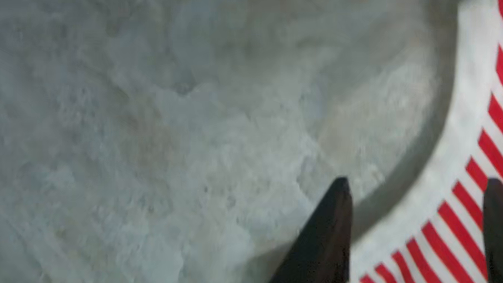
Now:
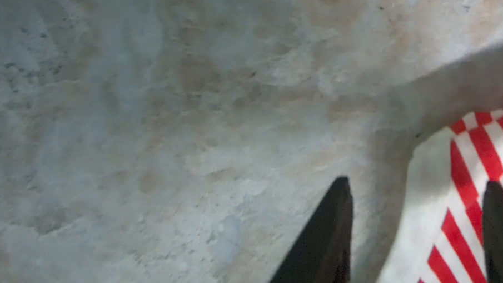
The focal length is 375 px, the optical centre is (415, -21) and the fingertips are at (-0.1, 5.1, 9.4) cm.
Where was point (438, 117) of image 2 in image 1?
out of view
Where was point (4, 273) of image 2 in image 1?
[159, 126]
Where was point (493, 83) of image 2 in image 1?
out of view
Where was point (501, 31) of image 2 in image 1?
out of view
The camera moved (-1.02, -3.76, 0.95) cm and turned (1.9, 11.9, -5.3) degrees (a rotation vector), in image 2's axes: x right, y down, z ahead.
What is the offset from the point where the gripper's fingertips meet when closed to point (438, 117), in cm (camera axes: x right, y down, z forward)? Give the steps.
Match in image 1: out of view, so can't triangulate
Depth by eye ~ 12.5 cm
Right of the camera ~ 0.8 cm
Down from the camera ~ 4.3 cm
Offset = (right, down, depth) - fingertips = (0.8, 4.3, 12.5) - (-0.1, 5.1, 9.4) = (0.9, -0.8, 3.1) cm
Between the fingers? no
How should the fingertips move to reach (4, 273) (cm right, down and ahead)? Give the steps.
Match in image 1: (159, 126)
Lens distortion: small
Corrected for the turn = (159, 126) rotated by (-1.9, -11.9, 5.3) degrees = (1, 138)
Shift in y = 138 - 273 = -135 px
Pixels from centre = 138 - (-21) = 159 px
Depth = (focal length * move down - pixels from centre * move ahead) / shift = (375 * (-3.76) - 159 * 0.95) / (-135) = (-1410 - 151.05) / (-135) = -1561.05 / (-135) = 11.6 cm
Right of the camera ~ -12.8 cm
Down from the camera ~ 8.5 cm
Offset = (right, down, depth) - fingertips = (-12.8, 8.5, 11.6) - (-0.1, 5.1, 9.4) = (-12.7, 3.4, 2.2) cm
Between the fingers? no
